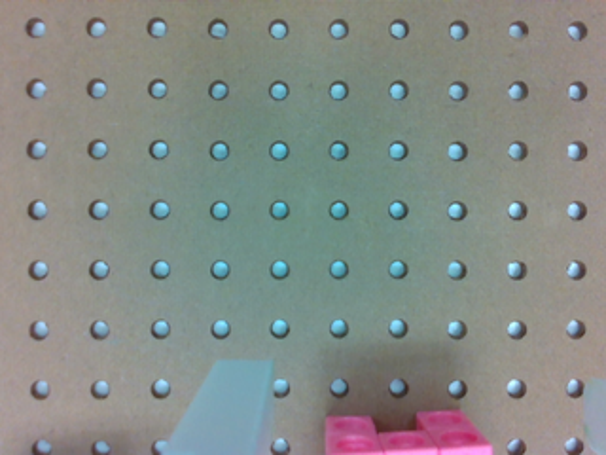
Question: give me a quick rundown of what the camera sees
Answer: A brown pegboard-like surface with a regular grid of round holes fills most of the view. A pink, blocky piece with raised ends sits at the bottom edge, right of centre. Pale grey parts, probably the gripper's fingers, come in at the bottom and the lower right edge.

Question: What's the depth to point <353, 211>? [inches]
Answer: 9.7 inches

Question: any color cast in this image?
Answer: Yes, greenish around the middle

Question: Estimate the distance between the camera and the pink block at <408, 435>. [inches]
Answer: 8.9 inches

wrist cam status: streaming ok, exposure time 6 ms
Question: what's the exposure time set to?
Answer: The exposure time is 6 ms.

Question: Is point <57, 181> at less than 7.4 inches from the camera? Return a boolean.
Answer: false

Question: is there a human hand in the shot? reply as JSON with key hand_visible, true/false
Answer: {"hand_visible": false}

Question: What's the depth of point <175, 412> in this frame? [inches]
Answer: 9.8 inches

